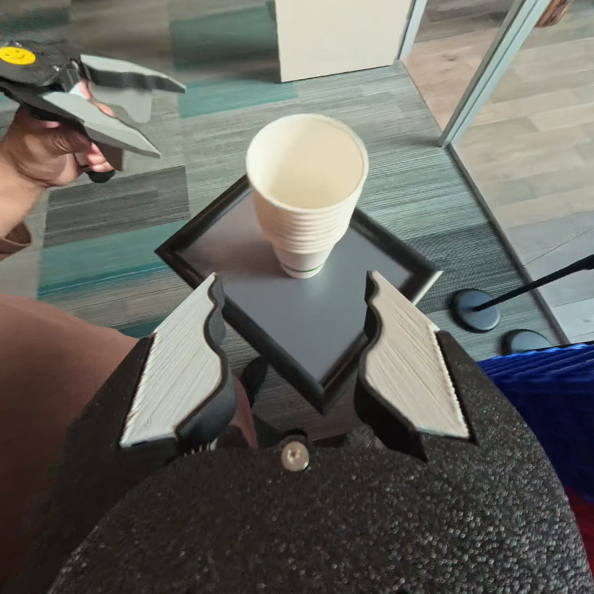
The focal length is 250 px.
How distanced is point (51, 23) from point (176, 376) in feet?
13.486

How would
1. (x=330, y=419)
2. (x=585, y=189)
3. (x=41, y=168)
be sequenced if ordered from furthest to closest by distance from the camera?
(x=585, y=189) → (x=330, y=419) → (x=41, y=168)

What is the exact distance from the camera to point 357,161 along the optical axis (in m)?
0.192

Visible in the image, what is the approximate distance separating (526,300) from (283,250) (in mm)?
1682

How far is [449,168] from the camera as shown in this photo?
1.666 metres

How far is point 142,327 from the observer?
4.464 feet

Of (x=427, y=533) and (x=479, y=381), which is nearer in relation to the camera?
(x=427, y=533)

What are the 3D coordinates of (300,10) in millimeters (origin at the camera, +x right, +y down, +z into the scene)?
(25, -1844, 1606)

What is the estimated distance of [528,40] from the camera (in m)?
2.051

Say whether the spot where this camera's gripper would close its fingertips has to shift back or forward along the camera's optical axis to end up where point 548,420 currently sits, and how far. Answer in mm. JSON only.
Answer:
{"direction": "forward", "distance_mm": 421}

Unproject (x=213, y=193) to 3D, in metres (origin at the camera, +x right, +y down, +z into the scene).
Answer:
(-0.549, -0.686, 1.648)

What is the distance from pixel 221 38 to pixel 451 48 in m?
1.958

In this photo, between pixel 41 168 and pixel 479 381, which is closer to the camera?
pixel 479 381

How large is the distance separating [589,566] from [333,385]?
67.4cm

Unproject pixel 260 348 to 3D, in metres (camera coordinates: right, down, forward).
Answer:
(-0.045, 0.064, 0.310)

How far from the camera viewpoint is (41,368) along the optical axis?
183mm

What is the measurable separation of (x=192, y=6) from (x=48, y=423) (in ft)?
12.158

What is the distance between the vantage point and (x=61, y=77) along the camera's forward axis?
9.48 inches

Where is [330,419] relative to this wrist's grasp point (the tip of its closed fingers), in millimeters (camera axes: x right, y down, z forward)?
(161, 600, 1037)

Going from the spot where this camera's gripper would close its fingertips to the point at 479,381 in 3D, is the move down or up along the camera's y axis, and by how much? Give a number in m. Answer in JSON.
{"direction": "down", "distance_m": 0.039}

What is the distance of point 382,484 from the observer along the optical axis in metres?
0.048

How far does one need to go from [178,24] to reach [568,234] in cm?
351.8

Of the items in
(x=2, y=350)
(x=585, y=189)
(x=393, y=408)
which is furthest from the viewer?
(x=585, y=189)

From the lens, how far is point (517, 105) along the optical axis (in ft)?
5.954

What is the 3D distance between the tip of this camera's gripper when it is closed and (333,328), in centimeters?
18.5

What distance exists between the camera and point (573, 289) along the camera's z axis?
53.33 inches

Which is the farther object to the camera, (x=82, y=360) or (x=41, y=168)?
(x=41, y=168)
